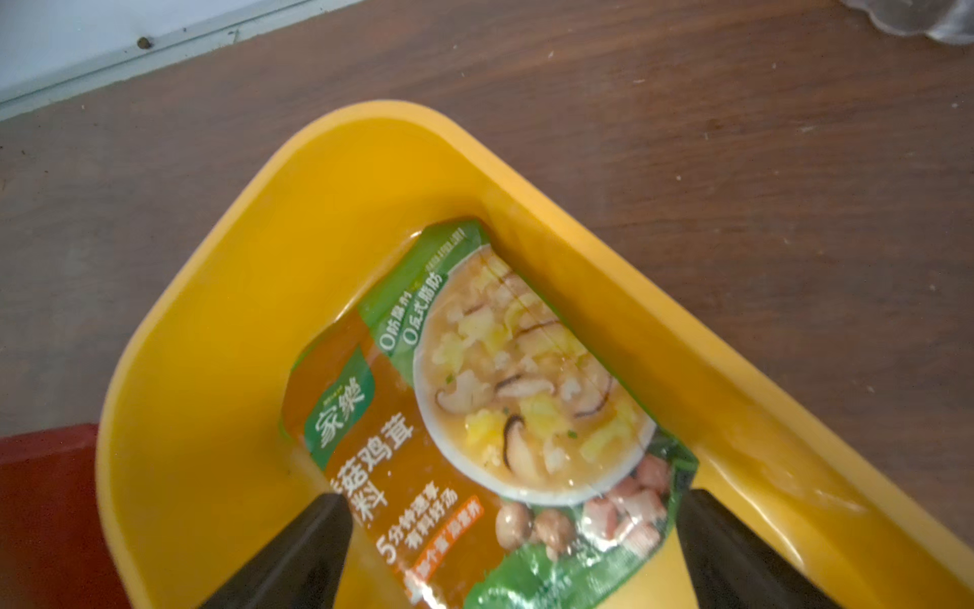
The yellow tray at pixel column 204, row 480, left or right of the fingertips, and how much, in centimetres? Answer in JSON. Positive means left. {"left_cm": 11.6}
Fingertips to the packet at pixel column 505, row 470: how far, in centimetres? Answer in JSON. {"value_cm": 3.3}
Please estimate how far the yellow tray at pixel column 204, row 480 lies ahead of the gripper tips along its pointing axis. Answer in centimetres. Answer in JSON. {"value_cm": 2.8}
